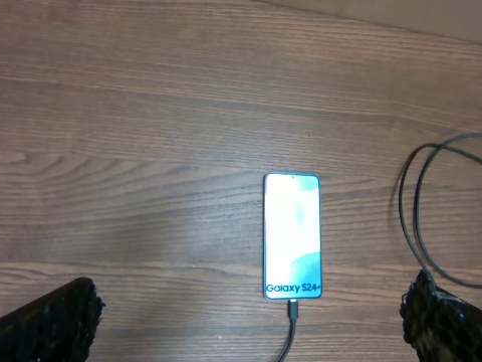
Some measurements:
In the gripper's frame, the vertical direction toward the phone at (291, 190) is down.
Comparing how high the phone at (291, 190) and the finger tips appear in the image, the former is higher.
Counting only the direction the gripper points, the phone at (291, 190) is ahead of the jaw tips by 306 millimeters.
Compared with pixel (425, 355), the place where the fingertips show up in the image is higher.
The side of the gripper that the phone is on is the right.
